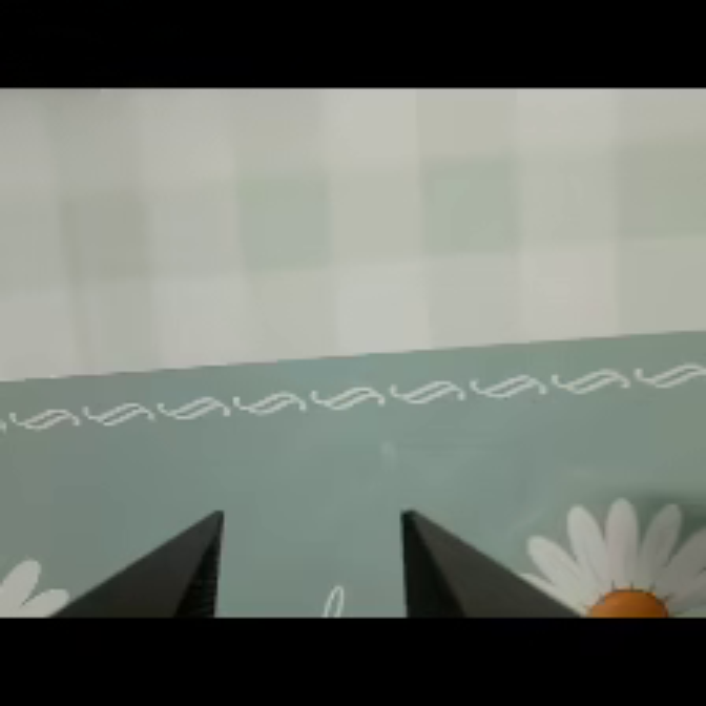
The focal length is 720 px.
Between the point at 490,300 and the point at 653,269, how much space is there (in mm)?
70

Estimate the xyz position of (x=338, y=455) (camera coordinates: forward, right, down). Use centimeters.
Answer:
(33.8, 1.5, 3.0)

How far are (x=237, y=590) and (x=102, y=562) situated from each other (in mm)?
68

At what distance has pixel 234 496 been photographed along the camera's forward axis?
0.34 metres

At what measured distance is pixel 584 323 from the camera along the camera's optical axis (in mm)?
319

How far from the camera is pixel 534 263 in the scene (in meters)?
0.32

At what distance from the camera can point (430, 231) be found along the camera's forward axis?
0.31m

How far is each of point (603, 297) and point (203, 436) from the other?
19.0 centimetres

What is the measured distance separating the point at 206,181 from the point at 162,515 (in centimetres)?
15.8

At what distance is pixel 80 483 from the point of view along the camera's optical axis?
0.35 metres

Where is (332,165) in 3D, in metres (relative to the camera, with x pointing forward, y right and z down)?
(0.311, 0.011, -0.098)

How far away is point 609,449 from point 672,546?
0.06m

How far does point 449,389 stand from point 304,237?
94mm

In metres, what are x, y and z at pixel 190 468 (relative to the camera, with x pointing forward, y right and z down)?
(0.344, -0.055, 0.036)

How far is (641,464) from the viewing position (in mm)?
329

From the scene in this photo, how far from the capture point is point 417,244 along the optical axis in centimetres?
31.6

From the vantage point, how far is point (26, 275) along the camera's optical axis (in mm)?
329

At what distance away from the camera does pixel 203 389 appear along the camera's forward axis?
336mm
